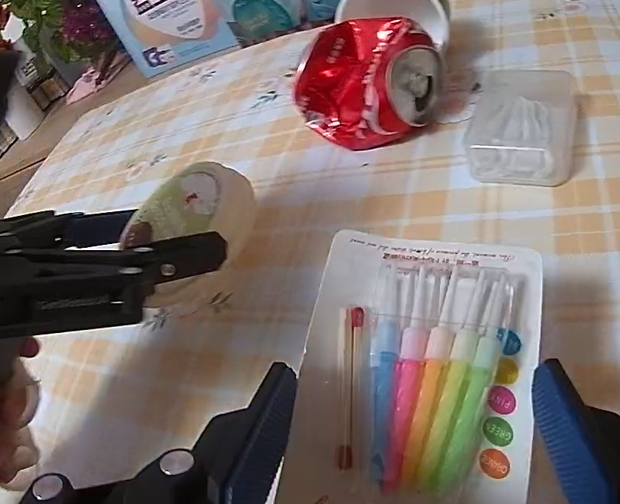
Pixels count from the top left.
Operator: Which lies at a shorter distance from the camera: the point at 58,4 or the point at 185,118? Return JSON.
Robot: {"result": "point at 185,118"}
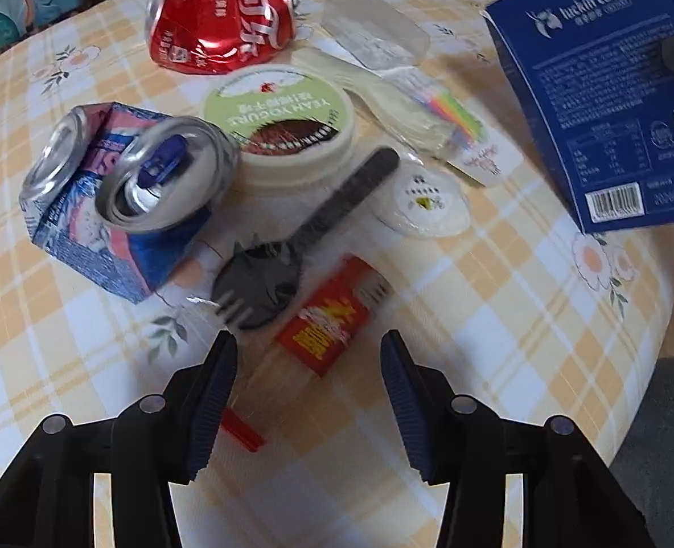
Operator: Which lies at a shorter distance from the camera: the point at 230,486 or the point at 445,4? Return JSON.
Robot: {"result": "point at 230,486"}
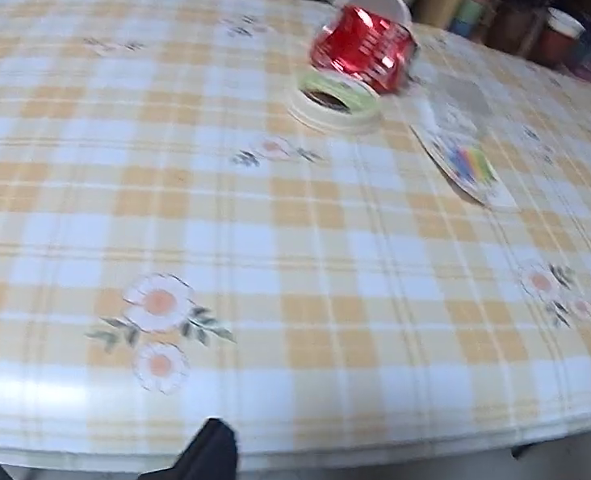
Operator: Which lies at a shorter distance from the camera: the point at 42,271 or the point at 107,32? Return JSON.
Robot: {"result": "point at 42,271"}
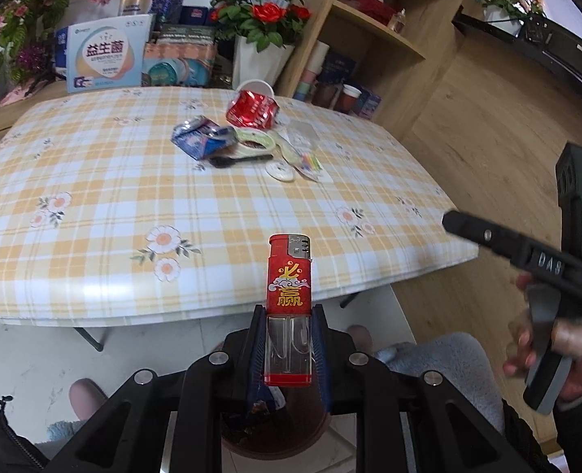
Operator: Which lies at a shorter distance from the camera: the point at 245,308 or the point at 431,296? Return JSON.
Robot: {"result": "point at 245,308"}
